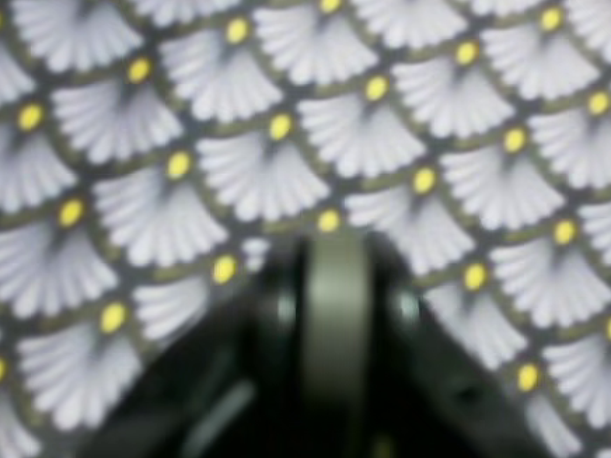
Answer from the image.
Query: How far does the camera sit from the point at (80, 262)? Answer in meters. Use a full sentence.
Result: The camera is separated from the point at (80, 262) by 0.177m.
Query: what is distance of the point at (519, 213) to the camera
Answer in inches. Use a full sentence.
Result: Relative to the camera, the point at (519, 213) sits at a depth of 7.7in.
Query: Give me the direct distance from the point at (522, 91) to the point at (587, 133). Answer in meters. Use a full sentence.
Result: The actual distance between the point at (522, 91) and the point at (587, 133) is close to 0.021m.
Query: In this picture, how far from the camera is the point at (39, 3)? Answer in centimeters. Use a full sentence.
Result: Seen from the camera, the point at (39, 3) lies at a depth of 19.8cm.
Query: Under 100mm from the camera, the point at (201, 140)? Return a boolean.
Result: False
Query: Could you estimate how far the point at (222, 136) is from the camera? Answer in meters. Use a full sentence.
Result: Seen from the camera, the point at (222, 136) lies at a depth of 0.192m.
